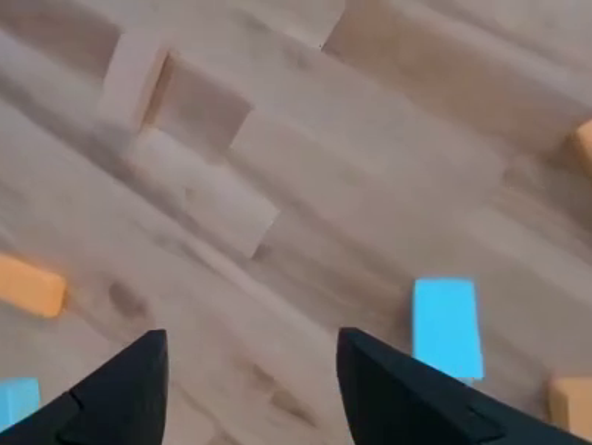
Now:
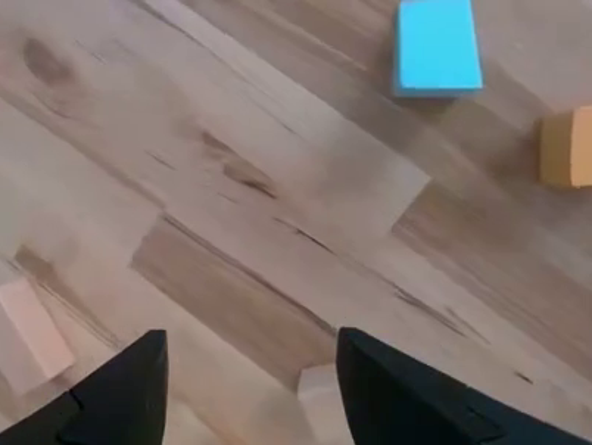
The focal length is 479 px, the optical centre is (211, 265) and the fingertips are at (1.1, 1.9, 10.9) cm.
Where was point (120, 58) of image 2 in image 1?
[181, 300]
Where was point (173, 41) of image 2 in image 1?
[227, 292]
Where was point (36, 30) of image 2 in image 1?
[120, 277]
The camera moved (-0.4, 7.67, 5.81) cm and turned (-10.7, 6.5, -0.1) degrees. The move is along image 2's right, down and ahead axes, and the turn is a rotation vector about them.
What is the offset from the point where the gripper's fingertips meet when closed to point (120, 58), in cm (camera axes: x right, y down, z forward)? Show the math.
In image 1: (181, 300)
Lens distortion: small
Without the rotation = (181, 300) rotated by (10.7, -6.5, 0.1) degrees = (125, 210)
Disparity in y = 210 - 58 = 152 px
Pixels from centre = 210 - 265 = -55 px
Depth = (focal length * move down - pixels from centre * move ahead) / disparity = (479 * 7.67 - (-55) * 5.81) / 152 = (3673.93 - (-319.55)) / 152 = 3993.48 / 152 = 26.3 cm
Right of the camera = (x - centre x) * depth / focal length = (120 - 211) * 26.3 / 479 = -5.0 cm
Down from the camera = (y - centre y) * depth / focal length = (58 - 265) * 26.3 / 479 = -11.4 cm
From the fingertips = (right, down, depth) - fingertips = (-5.0, -11.4, 26.3) - (1.1, 1.9, 10.9) = (-6.1, -13.3, 15.4) cm
Between the fingers? no
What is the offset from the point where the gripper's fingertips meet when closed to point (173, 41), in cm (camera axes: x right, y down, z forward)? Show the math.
In image 1: (227, 292)
Lens distortion: small
Without the rotation = (227, 292) rotated by (10.7, -6.5, 0.1) degrees = (172, 202)
Disparity in y = 202 - 41 = 161 px
Pixels from centre = 202 - 265 = -63 px
Depth = (focal length * move down - pixels from centre * move ahead) / disparity = (479 * 7.67 - (-63) * 5.81) / 161 = (3673.93 - (-366.03)) / 161 = 4039.96 / 161 = 25.1 cm
Right of the camera = (x - centre x) * depth / focal length = (173 - 211) * 25.1 / 479 = -2.0 cm
Down from the camera = (y - centre y) * depth / focal length = (41 - 265) * 25.1 / 479 = -11.7 cm
From the fingertips = (right, down, depth) - fingertips = (-2.0, -11.7, 25.1) - (1.1, 1.9, 10.9) = (-3.1, -13.6, 14.2) cm
Between the fingers? no
